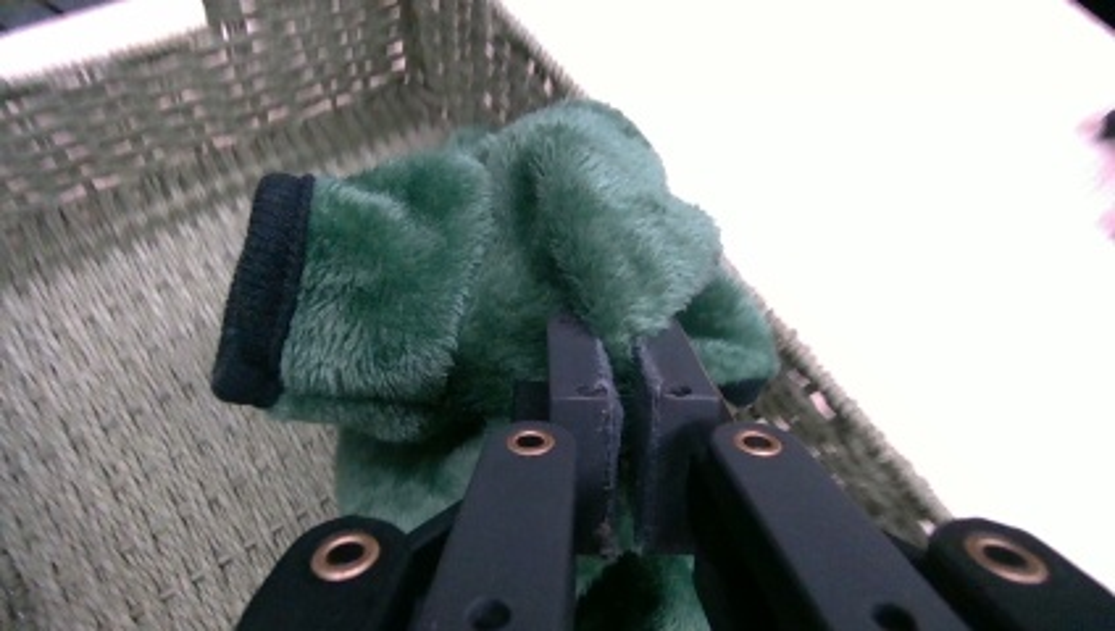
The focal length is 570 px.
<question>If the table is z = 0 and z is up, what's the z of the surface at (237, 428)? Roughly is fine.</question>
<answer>0mm</answer>
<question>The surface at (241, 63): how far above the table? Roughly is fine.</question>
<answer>50mm</answer>
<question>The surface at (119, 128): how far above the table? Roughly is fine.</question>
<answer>34mm</answer>
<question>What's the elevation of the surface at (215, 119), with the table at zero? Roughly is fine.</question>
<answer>23mm</answer>
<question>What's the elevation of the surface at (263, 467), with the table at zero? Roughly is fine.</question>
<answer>0mm</answer>
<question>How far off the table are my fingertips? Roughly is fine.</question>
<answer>162mm</answer>
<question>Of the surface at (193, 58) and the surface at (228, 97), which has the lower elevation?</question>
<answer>the surface at (228, 97)</answer>
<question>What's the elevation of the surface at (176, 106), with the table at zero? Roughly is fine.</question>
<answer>37mm</answer>
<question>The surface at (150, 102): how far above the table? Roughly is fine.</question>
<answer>43mm</answer>
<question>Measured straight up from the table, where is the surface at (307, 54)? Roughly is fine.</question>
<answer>45mm</answer>
